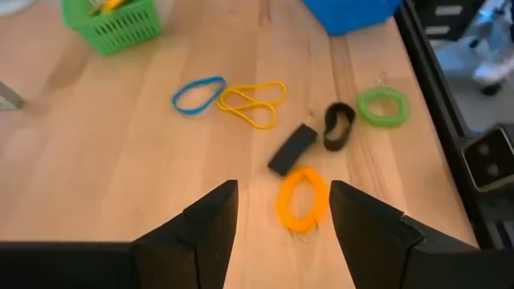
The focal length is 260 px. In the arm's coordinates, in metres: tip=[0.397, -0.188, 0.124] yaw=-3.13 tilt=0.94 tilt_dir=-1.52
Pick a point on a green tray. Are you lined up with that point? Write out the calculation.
Green tray: at (113, 30)
Where the gripper would land if it went straight down: (279, 254)
Error right in the picture ≈ -0.206 m
Error up in the picture ≈ 0.267 m
Picture right, in the arm's axes = (cos(yaw), sin(yaw)) = (cos(-3.13), sin(-3.13)) = (-1.000, -0.012)
Picture up, in the arm's axes = (-sin(yaw), cos(yaw)) = (0.012, -1.000)
Move = error right × picture right + error up × picture up = -0.206 × (-1.000, -0.012) + 0.267 × (0.012, -1.000) = (0.209, -0.265) m
Target = tip + move = (0.397, -0.188) + (0.209, -0.265) = (0.606, -0.453) m
Length of the move = √(0.209² + (-0.265)²) = 0.337 m
Lined up (within 0.02 m)? 0.337 ≥ 0.02, so no
